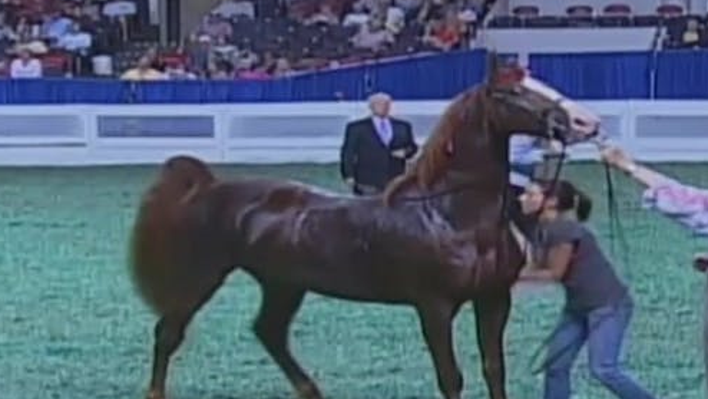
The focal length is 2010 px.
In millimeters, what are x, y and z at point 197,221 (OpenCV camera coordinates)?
(-747, 106, 9553)

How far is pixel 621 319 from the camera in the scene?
356 inches

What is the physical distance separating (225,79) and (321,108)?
2.22 meters

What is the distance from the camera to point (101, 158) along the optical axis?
27.7 meters

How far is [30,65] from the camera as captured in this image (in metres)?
32.3

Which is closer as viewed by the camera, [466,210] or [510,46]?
[466,210]

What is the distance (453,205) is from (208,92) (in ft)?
64.6

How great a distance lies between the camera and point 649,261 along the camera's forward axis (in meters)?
15.9

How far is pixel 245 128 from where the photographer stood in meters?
27.6

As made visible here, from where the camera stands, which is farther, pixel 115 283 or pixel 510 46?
pixel 510 46

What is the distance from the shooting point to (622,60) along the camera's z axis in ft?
94.4

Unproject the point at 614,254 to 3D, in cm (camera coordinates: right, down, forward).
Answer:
(195, 41, 1508)

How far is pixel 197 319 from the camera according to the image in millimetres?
12806

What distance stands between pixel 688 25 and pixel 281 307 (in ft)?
91.0

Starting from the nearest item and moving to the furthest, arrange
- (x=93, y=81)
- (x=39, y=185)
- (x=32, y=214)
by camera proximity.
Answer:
(x=32, y=214)
(x=39, y=185)
(x=93, y=81)

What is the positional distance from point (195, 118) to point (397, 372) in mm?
16971

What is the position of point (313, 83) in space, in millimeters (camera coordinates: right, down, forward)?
(-584, -1651, 28725)

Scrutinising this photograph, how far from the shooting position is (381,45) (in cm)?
3739

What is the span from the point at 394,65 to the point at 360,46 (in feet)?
25.7

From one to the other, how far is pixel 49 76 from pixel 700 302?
19.6 meters

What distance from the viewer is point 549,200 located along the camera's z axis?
884 centimetres

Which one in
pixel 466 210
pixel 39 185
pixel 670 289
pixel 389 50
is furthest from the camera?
pixel 389 50

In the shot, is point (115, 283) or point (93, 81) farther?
point (93, 81)
